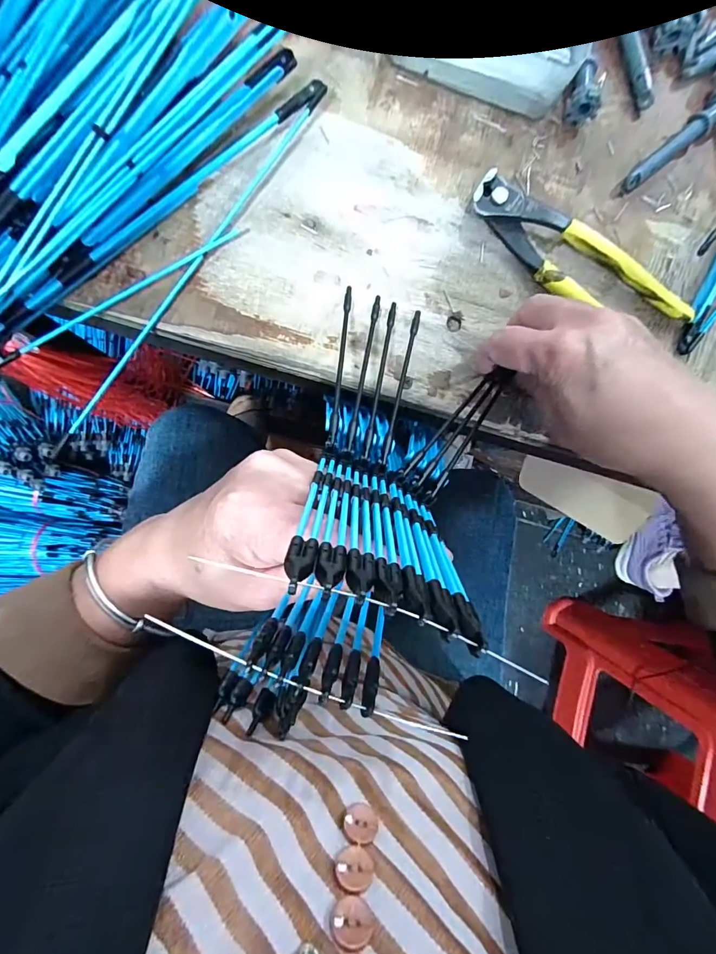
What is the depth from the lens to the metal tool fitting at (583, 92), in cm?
27.7
